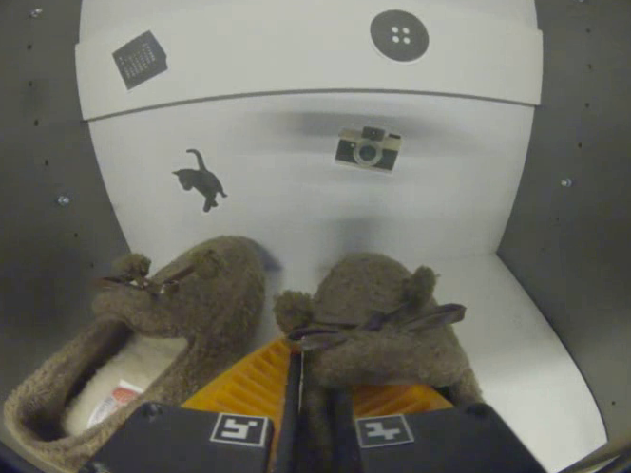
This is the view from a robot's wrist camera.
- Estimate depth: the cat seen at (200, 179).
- ~20.4 centimetres
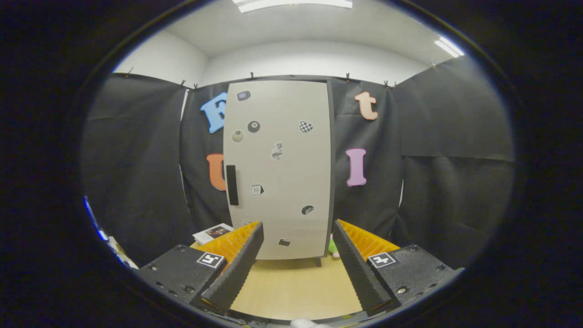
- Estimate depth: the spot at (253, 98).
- ~42.6 centimetres
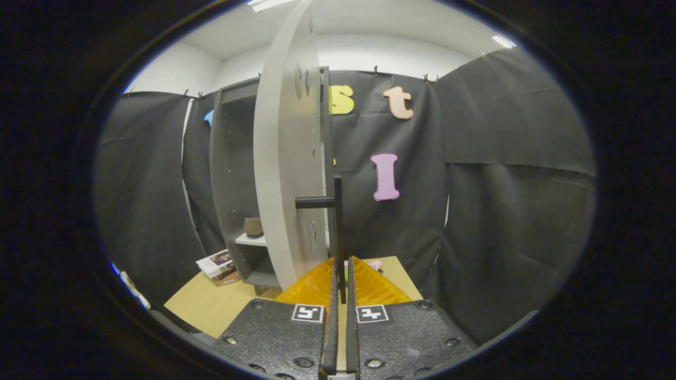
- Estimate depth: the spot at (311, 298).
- ~7.7 centimetres
